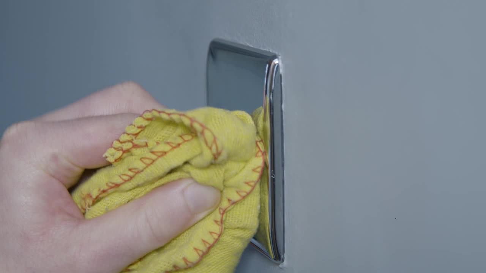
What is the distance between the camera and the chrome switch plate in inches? Around 10.4 in
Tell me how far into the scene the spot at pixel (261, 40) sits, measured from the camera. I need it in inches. Around 10.2 in
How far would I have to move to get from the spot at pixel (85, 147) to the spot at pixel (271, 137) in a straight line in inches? Around 2.9 in
